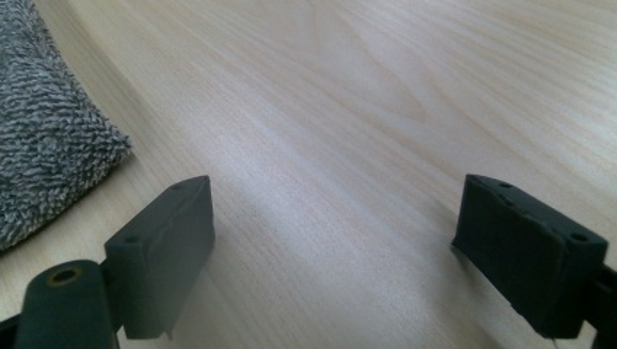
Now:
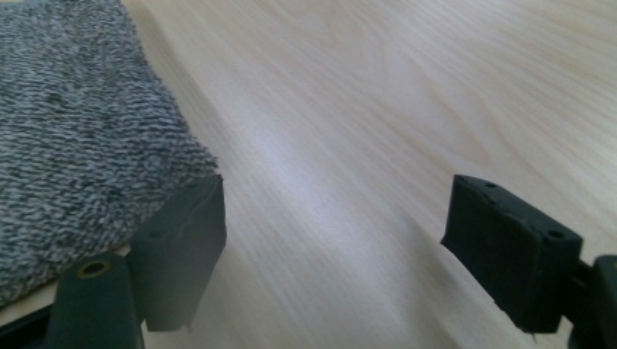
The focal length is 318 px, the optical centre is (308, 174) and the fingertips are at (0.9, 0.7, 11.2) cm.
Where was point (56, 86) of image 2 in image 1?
out of view
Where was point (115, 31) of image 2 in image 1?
[6, 9]
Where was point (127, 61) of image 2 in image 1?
[12, 37]
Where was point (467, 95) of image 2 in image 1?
[403, 52]
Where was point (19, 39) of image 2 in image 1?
out of view
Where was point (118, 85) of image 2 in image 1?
[7, 65]
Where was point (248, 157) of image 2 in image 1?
[170, 136]
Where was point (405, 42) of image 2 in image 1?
[339, 7]
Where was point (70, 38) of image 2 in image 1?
out of view
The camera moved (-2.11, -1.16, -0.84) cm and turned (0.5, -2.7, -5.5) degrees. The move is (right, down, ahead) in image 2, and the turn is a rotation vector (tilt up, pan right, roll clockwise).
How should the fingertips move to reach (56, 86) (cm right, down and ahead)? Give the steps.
Match in image 1: out of view, so can't triangulate
Estimated depth ≈ 12.3 cm
Right of the camera = (x − centre x) × depth / focal length = (56 − 308) × 12.3 / 318 = -9.7 cm
Down from the camera = (y − centre y) × depth / focal length = (86 − 174) × 12.3 / 318 = -3.4 cm
From the fingertips = (right, down, depth) − fingertips = (-9.7, -3.4, 12.3) − (0.9, 0.7, 11.2) = (-10.6, -4.1, 1.1) cm
Between the fingers? no
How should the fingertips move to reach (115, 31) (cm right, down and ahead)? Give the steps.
Match in image 1: (6, 9)
Lens distortion: small
Corrected for the turn = (6, 9) rotated by (-0.5, 2.7, 5.5) degrees = (51, -7)
Parallax in x = 51 − 115 = -64 px
Pixels from centre = 51 − 308 = -257 px
Depth = (focal length × move right − pixels from centre × move ahead) / parallax = (318 × (-2.11) − (-257) × (-0.84)) / (-64) = (-670.98 − 215.88) / (-64) = -886.86 / (-64) = 13.9 cm
Right of the camera = (x − centre x) × depth / focal length = (115 − 308) × 13.9 / 318 = -8.4 cm
Down from the camera = (y − centre y) × depth / focal length = (31 − 174) × 13.9 / 318 = -6.3 cm
From the fingertips = (right, down, depth) − fingertips = (-8.4, -6.3, 13.9) − (0.9, 0.7, 11.2) = (-9.3, -7.0, 2.7) cm
Between the fingers? no
